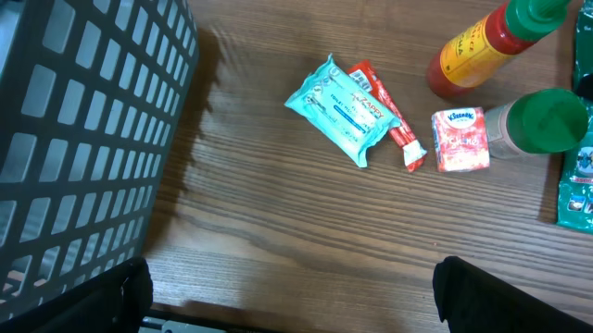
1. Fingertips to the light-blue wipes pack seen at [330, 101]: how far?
around 11.4 in
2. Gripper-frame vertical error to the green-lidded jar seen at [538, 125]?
down 0.8 in
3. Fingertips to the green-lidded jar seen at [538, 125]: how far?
around 12.8 in
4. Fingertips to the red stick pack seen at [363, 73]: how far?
around 13.2 in
